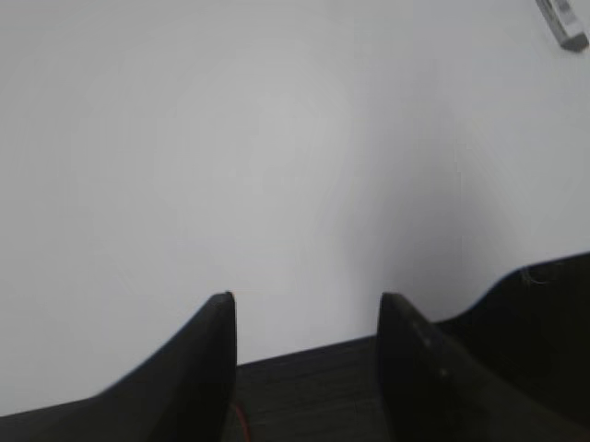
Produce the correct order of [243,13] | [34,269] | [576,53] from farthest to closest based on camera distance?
[34,269] > [243,13] > [576,53]

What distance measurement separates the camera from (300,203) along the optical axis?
325mm

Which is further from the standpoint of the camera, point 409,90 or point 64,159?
point 64,159

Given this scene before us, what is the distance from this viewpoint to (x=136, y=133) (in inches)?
13.59

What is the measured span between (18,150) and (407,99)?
0.301 meters

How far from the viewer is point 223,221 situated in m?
0.334

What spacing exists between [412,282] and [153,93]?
235mm

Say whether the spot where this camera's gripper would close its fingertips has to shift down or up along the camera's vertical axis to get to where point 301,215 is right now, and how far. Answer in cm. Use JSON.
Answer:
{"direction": "up", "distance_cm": 2.7}

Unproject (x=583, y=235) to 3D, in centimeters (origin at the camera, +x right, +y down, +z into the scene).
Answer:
(18.7, 2.0, 29.7)

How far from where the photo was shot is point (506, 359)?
0.308 m

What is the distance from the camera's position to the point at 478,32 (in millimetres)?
306

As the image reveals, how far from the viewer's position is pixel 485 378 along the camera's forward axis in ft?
0.259

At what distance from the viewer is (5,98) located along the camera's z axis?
1.190 feet

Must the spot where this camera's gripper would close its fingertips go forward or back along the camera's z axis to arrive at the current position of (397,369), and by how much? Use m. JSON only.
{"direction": "back", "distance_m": 0.022}

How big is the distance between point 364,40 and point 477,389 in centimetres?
28.3

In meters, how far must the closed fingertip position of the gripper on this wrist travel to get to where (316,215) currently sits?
0.206

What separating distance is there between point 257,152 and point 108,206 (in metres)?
0.124

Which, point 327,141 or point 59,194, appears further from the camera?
point 59,194

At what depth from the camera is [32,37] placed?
0.359m

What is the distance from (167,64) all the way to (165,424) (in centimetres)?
31.8

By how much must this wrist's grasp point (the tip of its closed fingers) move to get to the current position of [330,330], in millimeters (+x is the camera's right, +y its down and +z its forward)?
(22, 54, 202)

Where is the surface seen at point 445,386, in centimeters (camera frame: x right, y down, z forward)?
(2.5, 3.0, 7.6)

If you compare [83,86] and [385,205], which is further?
[83,86]

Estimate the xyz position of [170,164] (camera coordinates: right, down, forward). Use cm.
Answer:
(-9.4, -3.0, 34.1)

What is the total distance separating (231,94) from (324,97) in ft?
0.223

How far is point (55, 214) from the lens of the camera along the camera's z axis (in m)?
0.355

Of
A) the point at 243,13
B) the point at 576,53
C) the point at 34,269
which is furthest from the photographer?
the point at 34,269
